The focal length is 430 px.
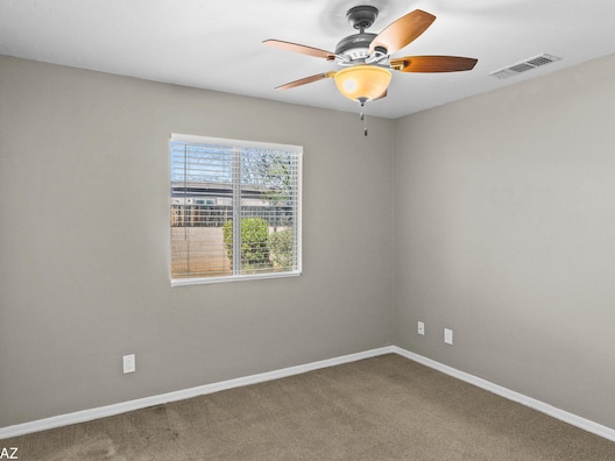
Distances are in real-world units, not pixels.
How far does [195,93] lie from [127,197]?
98 centimetres

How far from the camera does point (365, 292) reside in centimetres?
431

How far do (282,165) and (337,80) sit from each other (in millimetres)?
1837

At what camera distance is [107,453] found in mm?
2529

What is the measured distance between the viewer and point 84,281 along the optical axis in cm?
292

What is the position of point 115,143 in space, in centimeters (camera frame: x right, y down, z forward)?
(-138, -62, 302)

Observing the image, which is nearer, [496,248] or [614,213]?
[614,213]

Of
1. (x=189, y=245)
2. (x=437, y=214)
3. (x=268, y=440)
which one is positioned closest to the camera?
(x=268, y=440)

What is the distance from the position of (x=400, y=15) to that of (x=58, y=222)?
248 cm

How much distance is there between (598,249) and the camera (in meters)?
2.90

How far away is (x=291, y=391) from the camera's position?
3.47m

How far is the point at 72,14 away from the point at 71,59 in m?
0.67

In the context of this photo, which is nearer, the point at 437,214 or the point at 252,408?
the point at 252,408

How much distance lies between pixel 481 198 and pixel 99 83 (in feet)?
10.2

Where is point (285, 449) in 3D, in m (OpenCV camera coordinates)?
(-0.13, 1.34, 2.62)

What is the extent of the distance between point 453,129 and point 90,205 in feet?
10.0

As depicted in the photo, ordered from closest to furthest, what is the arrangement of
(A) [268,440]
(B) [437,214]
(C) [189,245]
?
(A) [268,440]
(C) [189,245]
(B) [437,214]

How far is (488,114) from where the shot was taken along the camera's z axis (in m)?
3.57

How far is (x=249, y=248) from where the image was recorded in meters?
3.71

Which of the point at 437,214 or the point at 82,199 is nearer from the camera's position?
the point at 82,199

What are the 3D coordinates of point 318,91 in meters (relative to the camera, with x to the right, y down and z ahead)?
(0.09, -1.13, 3.48)

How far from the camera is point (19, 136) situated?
2687mm

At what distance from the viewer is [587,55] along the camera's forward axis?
9.20ft
